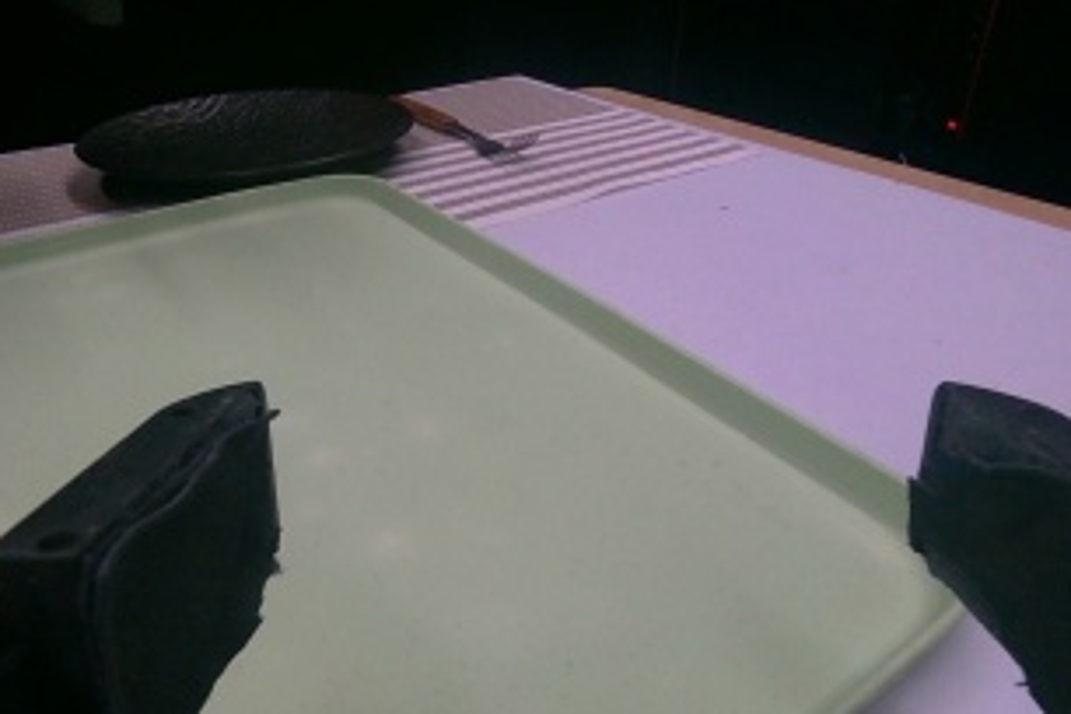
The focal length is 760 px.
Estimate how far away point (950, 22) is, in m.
1.36
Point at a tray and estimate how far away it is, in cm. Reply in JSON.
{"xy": [600, 596], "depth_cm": 18.8}
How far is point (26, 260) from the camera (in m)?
0.36
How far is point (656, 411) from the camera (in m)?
0.25
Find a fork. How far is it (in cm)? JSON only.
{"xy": [432, 117], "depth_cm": 57.2}
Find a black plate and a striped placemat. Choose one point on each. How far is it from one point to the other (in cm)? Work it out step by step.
Black plate: pixel (246, 138), depth ~ 52.4 cm
Striped placemat: pixel (607, 148), depth ~ 52.3 cm
Difference across the image ~ 24.9 cm
Depth difference = 52.4 - 52.3 = 0.1 cm
Distance = sqrt(difference across the image**2 + depth difference**2) = sqrt(24.9**2 + 0.1**2) = 24.9 cm
